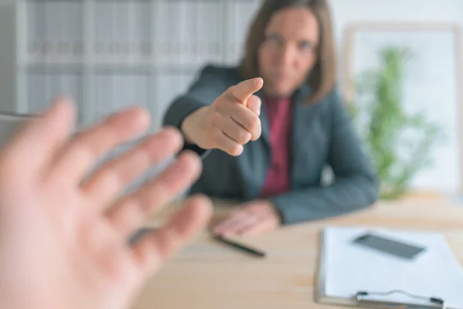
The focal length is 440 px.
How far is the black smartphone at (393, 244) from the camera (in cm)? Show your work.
Edge pixels: (356, 237), (418, 254)
Physical size parallel to the image plane ~ 12.0 cm
Apparent size = sqrt((418 - 356)**2 + (254 - 237)**2) = 64 px
Distance = focal length * physical size / apparent size = 440 * 12.0 / 64 = 82.5 cm
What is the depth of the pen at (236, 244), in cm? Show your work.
Edge pixels: (212, 235), (265, 255)
Physical size parallel to the image plane ~ 10.6 cm
Apparent size = sqrt((265 - 212)**2 + (255 - 235)**2) = 57 px
Distance = focal length * physical size / apparent size = 440 * 10.6 / 57 = 81.8 cm
